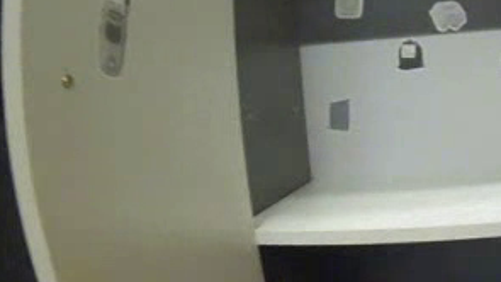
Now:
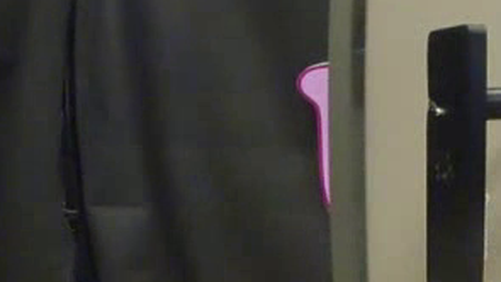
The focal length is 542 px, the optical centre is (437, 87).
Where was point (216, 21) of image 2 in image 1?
out of view
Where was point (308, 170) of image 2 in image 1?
hidden
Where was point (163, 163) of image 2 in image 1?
hidden
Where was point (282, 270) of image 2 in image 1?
hidden
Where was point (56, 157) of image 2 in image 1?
hidden
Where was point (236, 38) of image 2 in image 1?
hidden
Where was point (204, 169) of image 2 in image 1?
hidden
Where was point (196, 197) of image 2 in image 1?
hidden
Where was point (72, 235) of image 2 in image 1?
hidden
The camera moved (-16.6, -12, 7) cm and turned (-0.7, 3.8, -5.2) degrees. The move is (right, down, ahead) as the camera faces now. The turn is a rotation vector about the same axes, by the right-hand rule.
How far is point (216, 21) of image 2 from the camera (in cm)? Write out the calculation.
Match in image 1: out of view, so can't triangulate
Depth by eye ≈ 67.6 cm
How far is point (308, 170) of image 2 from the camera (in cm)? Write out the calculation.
Match in image 1: hidden, so can't triangulate
Depth by eye ≈ 69.2 cm
